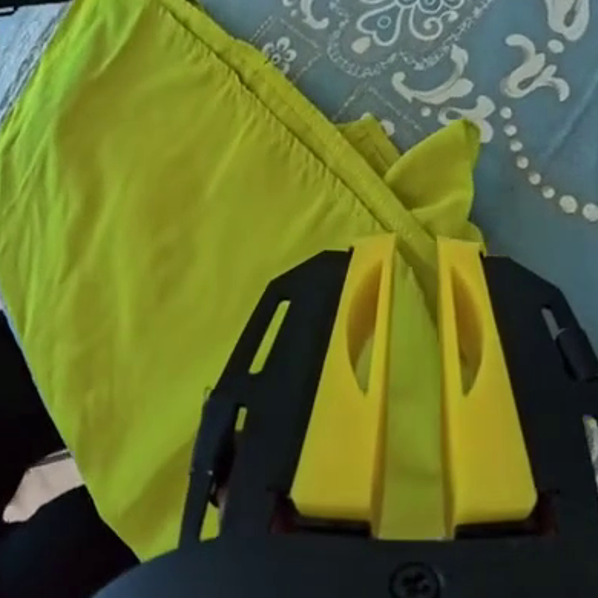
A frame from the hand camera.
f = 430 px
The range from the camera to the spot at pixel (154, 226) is 30.5cm.
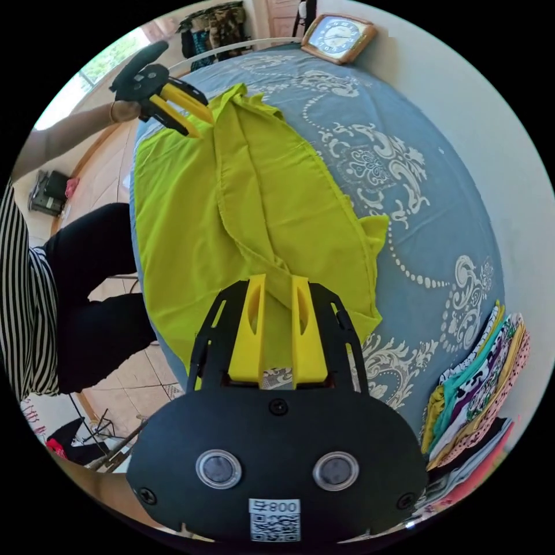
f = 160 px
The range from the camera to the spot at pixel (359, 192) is 22.0cm.
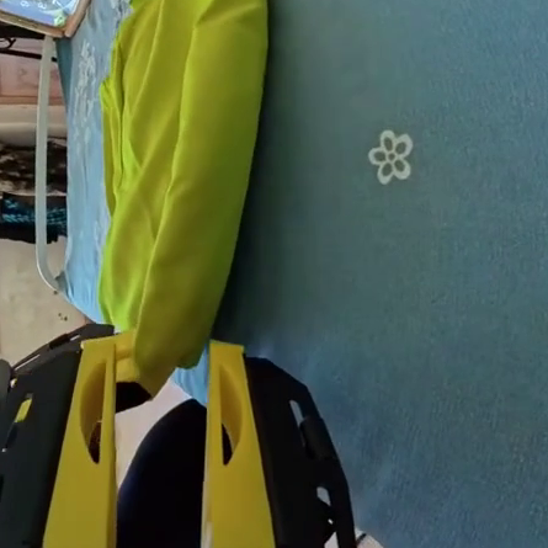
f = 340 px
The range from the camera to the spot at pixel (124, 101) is 28.1cm.
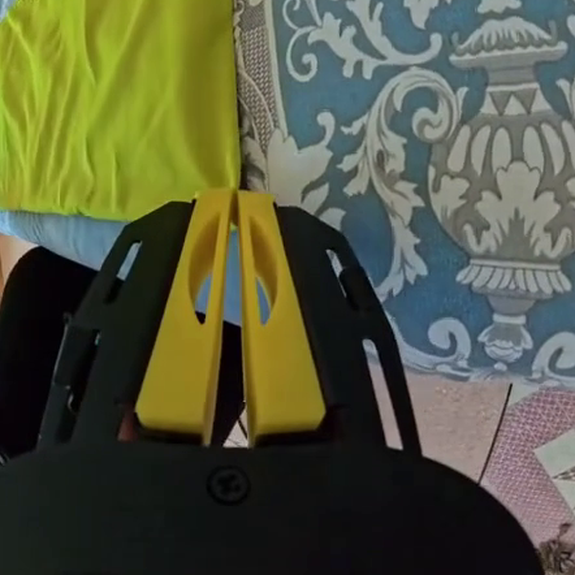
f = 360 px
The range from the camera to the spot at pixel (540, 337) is 12.1cm.
